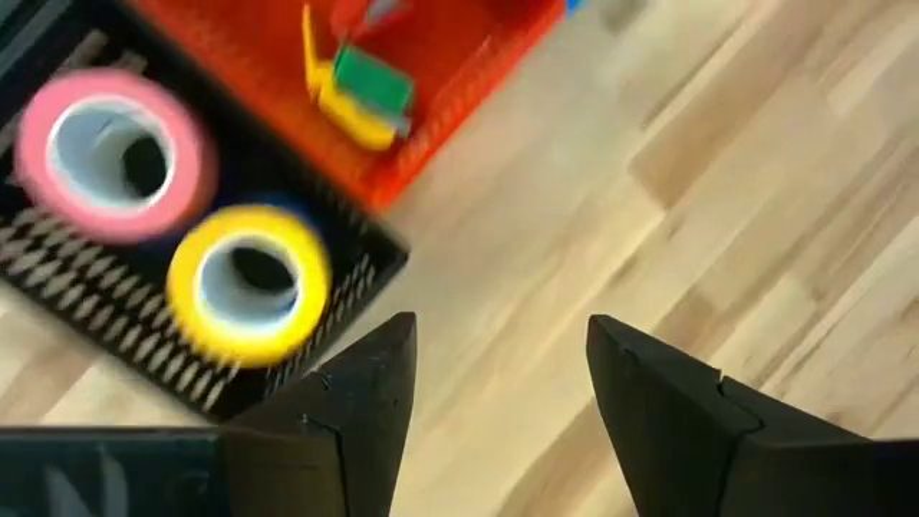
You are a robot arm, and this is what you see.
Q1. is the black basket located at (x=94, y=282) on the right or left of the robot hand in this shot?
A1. Left

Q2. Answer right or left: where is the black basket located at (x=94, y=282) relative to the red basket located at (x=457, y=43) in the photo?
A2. Left

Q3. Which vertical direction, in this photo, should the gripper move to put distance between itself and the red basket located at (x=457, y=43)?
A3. Down

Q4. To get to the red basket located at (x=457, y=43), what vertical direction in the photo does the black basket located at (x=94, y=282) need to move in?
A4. Up

